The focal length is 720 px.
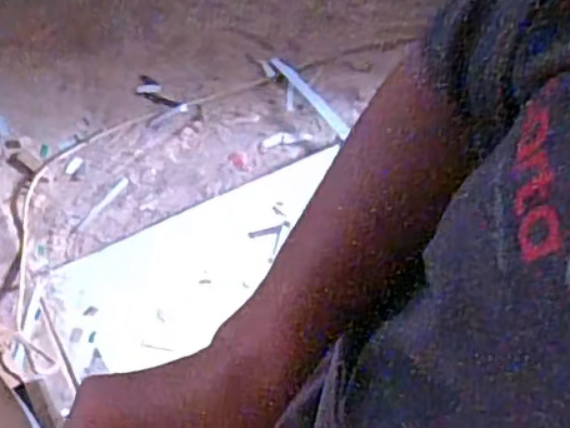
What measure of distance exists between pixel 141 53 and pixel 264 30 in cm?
26.9

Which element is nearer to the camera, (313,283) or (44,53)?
(313,283)

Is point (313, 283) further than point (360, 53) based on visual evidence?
No

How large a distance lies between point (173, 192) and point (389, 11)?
0.577 meters

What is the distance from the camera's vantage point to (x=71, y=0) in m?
1.491

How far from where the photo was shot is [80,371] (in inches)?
53.09

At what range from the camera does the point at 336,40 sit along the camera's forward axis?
1.654 meters

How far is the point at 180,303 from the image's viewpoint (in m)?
1.459

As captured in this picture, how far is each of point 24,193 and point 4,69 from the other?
0.279m

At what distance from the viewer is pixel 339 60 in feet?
5.553

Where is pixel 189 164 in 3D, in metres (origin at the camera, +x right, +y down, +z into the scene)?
(-0.217, -0.108, 1.601)

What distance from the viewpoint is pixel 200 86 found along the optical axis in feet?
5.473

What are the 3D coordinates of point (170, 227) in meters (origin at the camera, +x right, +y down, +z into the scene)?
(-0.246, 0.028, 1.517)

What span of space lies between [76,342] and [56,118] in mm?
520

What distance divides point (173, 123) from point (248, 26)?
261 mm

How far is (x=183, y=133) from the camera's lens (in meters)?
1.647

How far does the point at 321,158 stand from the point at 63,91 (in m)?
0.589

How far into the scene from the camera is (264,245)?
151.8 centimetres

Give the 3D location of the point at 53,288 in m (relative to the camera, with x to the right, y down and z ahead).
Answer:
(-0.475, 0.150, 1.416)

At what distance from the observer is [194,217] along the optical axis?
1.527m
